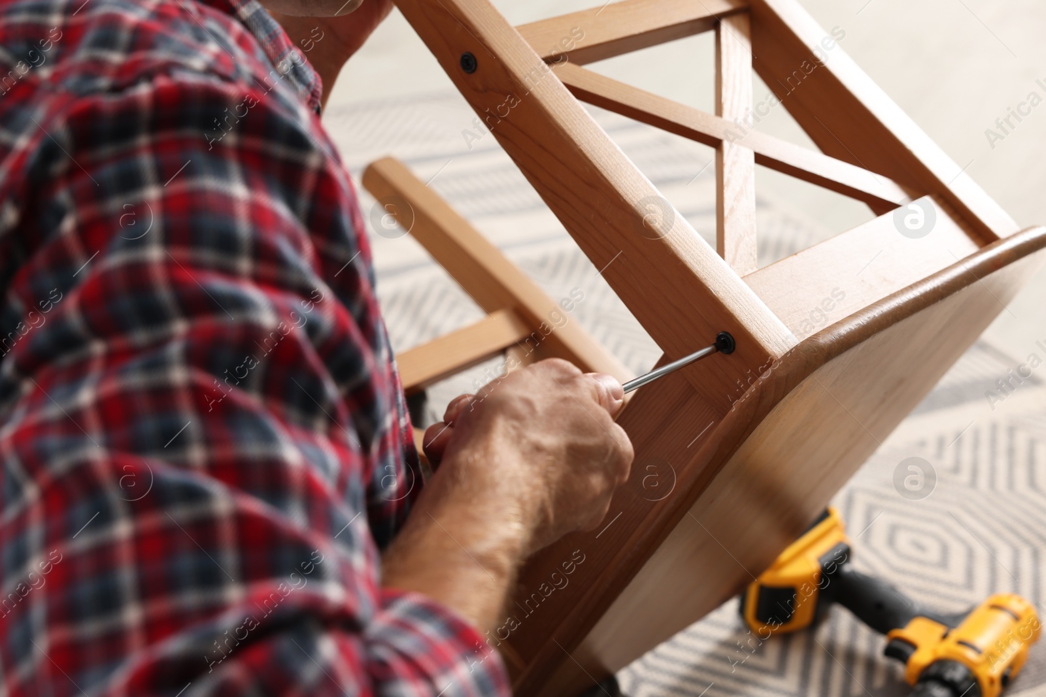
Measured across, the drill handle comes to 4 centimetres.
Based on the photo, the length of the drill handle is estimated at 12 centimetres.
The drill handle at column 878, row 601 lies at a distance from the screwdriver at column 683, row 362 of about 54 centimetres.
